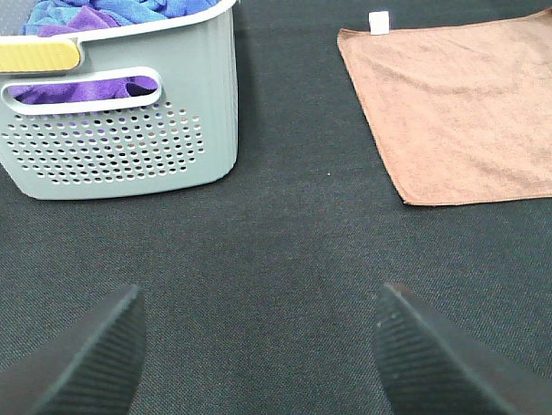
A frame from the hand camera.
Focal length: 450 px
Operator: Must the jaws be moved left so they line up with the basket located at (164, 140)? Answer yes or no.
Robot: yes
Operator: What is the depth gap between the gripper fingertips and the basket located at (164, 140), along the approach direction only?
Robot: around 12.0 inches
